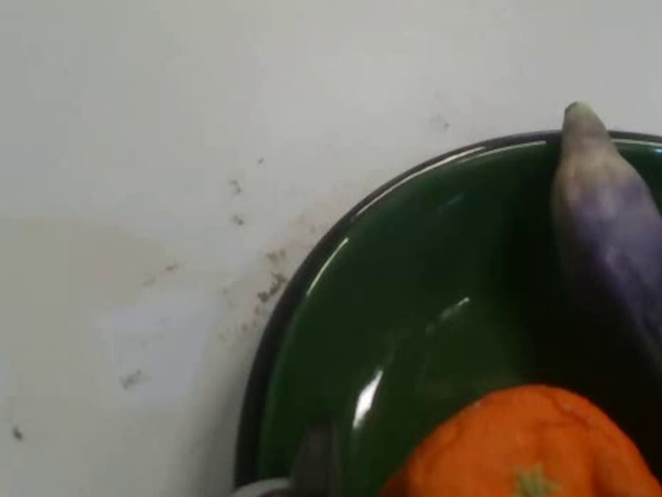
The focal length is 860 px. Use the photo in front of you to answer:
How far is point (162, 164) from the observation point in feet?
0.903

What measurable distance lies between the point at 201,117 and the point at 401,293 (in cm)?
9.7

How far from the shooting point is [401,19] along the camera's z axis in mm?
337

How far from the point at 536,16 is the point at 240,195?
0.513 feet

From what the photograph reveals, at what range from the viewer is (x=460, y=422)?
0.596ft

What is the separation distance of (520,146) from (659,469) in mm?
101

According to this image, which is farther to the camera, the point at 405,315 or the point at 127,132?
the point at 127,132

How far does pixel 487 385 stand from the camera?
237 millimetres

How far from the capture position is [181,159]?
0.277 meters

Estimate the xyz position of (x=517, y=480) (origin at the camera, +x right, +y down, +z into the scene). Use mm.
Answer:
(38, 47, 172)

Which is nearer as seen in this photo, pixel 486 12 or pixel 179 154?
pixel 179 154

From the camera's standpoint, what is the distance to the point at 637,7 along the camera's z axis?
364 mm

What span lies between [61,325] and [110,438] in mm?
36

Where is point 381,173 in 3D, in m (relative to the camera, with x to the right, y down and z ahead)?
(0.017, -0.025, 0.286)

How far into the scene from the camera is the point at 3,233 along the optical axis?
0.251 meters

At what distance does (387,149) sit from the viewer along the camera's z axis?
0.293 metres

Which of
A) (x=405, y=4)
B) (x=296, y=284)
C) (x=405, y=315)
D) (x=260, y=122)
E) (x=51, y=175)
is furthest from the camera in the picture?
(x=405, y=4)

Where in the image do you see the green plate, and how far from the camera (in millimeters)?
(378,354), 234 millimeters

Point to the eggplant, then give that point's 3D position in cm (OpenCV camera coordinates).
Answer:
(635, 276), at (7.9, 0.7, 21.9)
